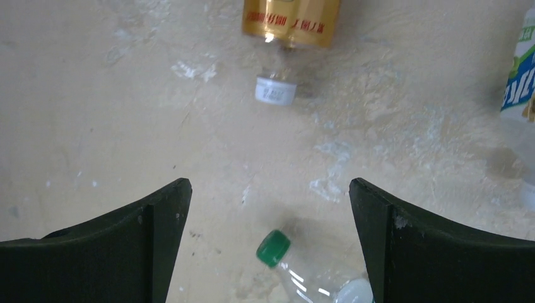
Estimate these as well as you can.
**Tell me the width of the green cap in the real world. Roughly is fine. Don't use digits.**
Three centimetres

